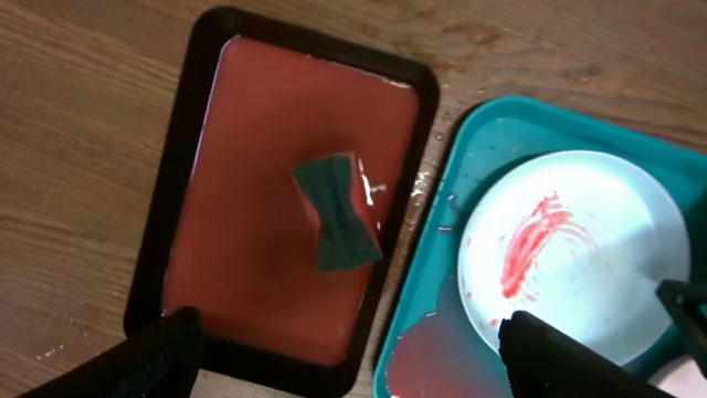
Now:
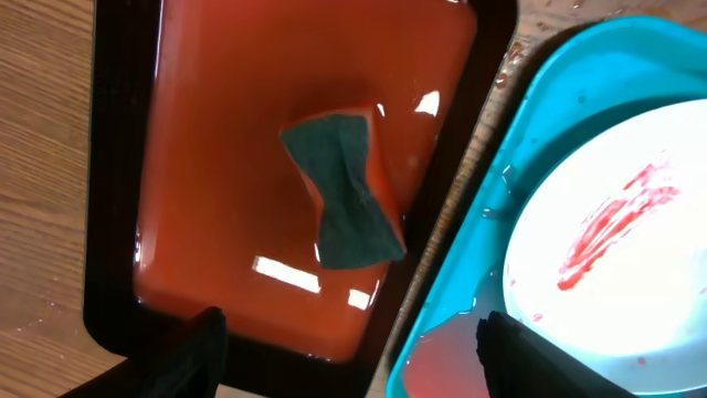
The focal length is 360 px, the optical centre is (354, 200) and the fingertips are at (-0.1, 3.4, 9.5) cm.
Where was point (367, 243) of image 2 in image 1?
[353, 249]
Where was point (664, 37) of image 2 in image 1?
[534, 107]
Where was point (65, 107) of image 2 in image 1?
[128, 159]
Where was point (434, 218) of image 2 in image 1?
[398, 231]
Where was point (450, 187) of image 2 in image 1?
[407, 208]
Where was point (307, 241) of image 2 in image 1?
[305, 258]
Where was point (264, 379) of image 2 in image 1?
[269, 378]
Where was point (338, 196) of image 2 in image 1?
[332, 212]
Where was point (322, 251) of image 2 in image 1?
[320, 258]
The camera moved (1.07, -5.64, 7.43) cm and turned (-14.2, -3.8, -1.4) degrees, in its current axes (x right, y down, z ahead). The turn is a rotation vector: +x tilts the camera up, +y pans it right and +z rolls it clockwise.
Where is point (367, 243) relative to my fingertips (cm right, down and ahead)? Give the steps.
In image 1: (353, 249)
Lens distortion: small
Corrected for the turn = (353, 249) rotated by (14.2, 3.8, 1.4) degrees = (377, 160)
Parallax in y = 160 - 243 = -83 px
Pixels from centre = 160 - 200 = -40 px
Depth = (focal length * move down - pixels from centre * move ahead) / parallax = (360 * (-5.64) - (-40) * 7.43) / (-83) = (-2030.4 - (-297.2)) / (-83) = -1733.2 / (-83) = 20.9 cm
Right of the camera = (x - centre x) * depth / focal length = (367 - 354) * 20.9 / 360 = 0.8 cm
Down from the camera = (y - centre y) * depth / focal length = (243 - 200) * 20.9 / 360 = 2.5 cm
Offset = (right, down, depth) - fingertips = (0.8, 2.5, 20.9) - (-0.1, 3.4, 9.5) = (0.9, -0.9, 11.4) cm
Between the fingers? no
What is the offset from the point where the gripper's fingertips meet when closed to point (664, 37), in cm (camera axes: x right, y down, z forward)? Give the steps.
In image 1: (534, 107)
Lens distortion: small
Corrected for the turn = (534, 107) rotated by (14.2, 3.8, 1.4) degrees = (590, 3)
Parallax in x = 590 - 664 = -74 px
Pixels from centre = 590 - 354 = 236 px
Depth = (focal length * move right - pixels from centre * move ahead) / parallax = (360 * 1.07 - 236 * 7.43) / (-74) = (385.2 - 1753.48) / (-74) = -1368.28 / (-74) = 18.5 cm
Right of the camera: about 16.1 cm
Down from the camera: about -8.4 cm
Offset = (right, down, depth) - fingertips = (16.1, -8.4, 18.5) - (-0.1, 3.4, 9.5) = (16.2, -11.8, 9.0) cm
Between the fingers? no
